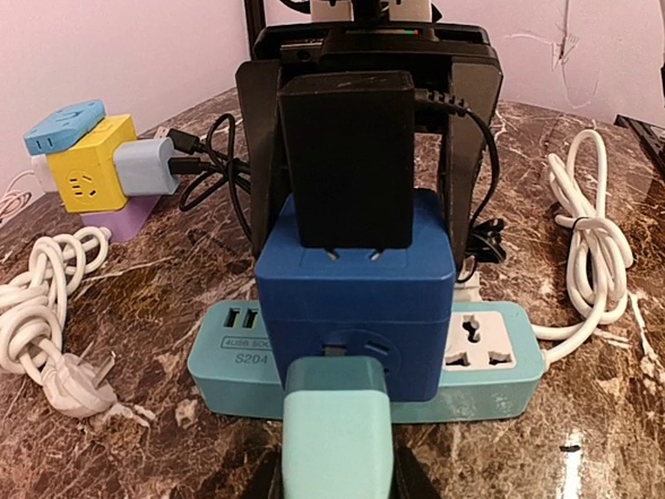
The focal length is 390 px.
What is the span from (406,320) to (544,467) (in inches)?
4.28

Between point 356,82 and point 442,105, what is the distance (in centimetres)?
3.5

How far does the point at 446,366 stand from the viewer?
0.154 meters

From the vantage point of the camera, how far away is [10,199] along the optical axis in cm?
30.2

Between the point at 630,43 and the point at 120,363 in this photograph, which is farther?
the point at 630,43

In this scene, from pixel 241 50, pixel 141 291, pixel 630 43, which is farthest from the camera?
pixel 241 50

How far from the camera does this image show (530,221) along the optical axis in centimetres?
28.6

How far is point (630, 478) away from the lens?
0.122 m

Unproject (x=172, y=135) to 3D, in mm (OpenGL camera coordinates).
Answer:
(-125, 90, -278)

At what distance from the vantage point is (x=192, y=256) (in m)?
0.272

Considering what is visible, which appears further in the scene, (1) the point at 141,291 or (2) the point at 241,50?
(2) the point at 241,50

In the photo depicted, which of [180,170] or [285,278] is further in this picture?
[180,170]

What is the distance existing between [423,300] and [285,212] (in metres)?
0.057

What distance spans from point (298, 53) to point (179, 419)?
179 mm

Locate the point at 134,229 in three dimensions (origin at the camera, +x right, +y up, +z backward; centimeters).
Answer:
(-16.5, 1.8, -29.5)

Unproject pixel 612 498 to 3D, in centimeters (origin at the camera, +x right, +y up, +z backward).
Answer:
(12.6, -11.0, -11.7)

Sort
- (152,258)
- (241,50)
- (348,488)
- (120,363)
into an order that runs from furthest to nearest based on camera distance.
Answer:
(241,50) → (152,258) → (120,363) → (348,488)

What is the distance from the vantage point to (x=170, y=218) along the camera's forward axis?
1.035 ft

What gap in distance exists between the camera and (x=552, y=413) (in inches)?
6.21

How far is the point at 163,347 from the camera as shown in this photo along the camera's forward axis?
205 mm

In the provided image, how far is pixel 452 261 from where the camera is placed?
107 millimetres

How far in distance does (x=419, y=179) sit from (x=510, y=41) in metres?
0.435

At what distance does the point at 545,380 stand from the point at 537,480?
0.056 metres
